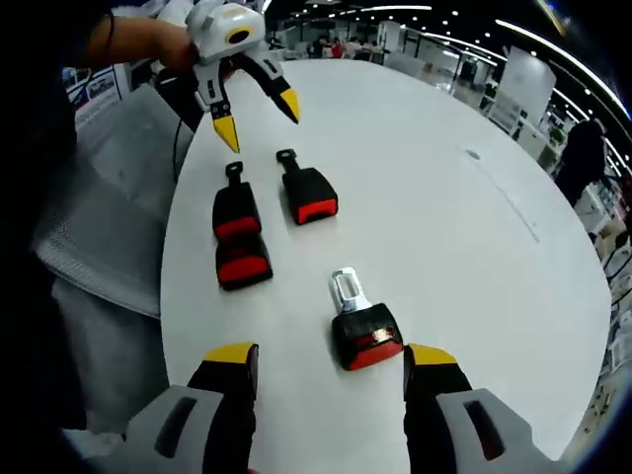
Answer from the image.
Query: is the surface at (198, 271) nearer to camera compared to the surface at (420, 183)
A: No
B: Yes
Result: B
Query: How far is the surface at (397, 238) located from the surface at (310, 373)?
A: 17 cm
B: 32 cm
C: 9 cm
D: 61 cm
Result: A
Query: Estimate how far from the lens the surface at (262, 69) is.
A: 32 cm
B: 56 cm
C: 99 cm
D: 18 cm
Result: D
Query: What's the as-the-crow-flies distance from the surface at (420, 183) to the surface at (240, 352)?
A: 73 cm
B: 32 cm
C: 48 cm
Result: B
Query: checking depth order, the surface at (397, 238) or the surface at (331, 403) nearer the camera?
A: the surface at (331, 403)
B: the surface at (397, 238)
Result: A
